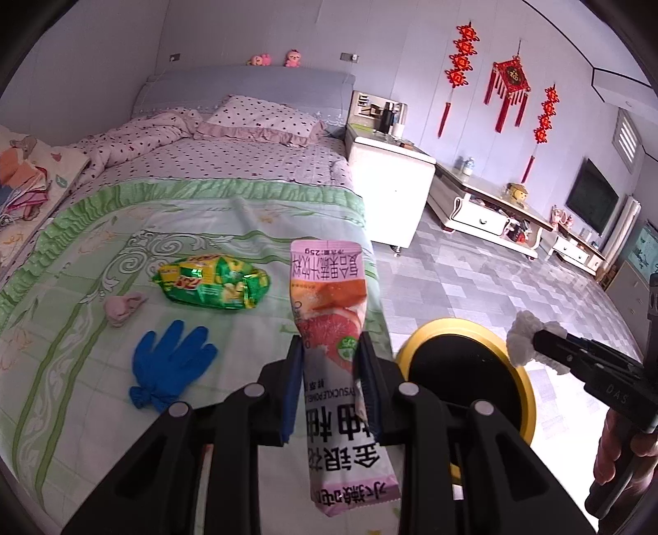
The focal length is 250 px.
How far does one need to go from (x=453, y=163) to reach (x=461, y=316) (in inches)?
70.42

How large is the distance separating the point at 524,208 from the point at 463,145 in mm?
875

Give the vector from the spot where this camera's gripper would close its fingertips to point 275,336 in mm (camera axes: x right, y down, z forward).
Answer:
(-74, 43, 208)

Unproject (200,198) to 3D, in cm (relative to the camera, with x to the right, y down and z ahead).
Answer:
(-37.8, -24.1, 65.0)

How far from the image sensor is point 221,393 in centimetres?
26.0

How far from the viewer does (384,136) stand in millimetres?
1393

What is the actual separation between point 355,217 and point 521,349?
0.573 meters

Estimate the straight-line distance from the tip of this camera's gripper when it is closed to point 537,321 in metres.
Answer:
0.171

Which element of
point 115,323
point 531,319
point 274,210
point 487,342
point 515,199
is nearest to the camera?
point 531,319

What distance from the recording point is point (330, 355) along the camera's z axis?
0.108 metres

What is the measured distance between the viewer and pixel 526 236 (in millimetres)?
2051

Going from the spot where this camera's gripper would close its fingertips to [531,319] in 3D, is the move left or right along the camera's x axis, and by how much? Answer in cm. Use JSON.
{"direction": "right", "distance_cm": 16.6}

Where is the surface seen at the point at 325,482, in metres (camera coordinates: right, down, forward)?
(-0.001, 0.077, 0.074)

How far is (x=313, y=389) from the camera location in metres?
0.100

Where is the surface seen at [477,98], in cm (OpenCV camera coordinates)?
(145.3, -178.1, 166.0)

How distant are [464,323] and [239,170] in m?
0.928

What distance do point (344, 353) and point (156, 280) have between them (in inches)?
13.81

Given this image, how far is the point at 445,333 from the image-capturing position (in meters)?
0.377

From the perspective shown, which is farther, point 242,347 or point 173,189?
point 173,189

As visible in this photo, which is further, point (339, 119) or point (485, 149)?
point (485, 149)

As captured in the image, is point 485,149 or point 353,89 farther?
point 485,149

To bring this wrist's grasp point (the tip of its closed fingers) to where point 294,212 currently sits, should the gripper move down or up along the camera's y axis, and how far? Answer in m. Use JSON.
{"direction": "up", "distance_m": 0.206}

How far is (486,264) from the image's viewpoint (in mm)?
1687

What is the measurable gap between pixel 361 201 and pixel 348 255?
2.394 feet

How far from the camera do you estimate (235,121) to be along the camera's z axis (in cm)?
134.1

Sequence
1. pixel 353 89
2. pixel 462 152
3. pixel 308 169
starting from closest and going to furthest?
pixel 308 169 < pixel 353 89 < pixel 462 152

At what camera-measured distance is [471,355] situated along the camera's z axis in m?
0.394
